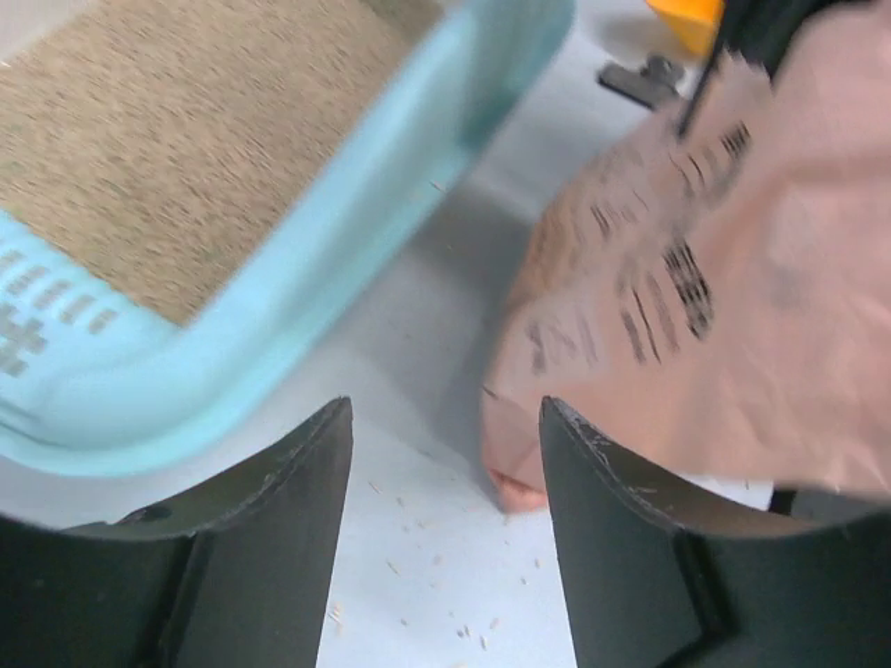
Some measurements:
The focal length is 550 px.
the litter box at column 113, row 390 offset from gripper (L/R) (cm) ... left: 14.1
left or right from the fingertips to the bag at column 700, row 298 ... right
the litter box at column 113, row 390 forward separation from fingertips along the approach axis (cm) ... 4.7
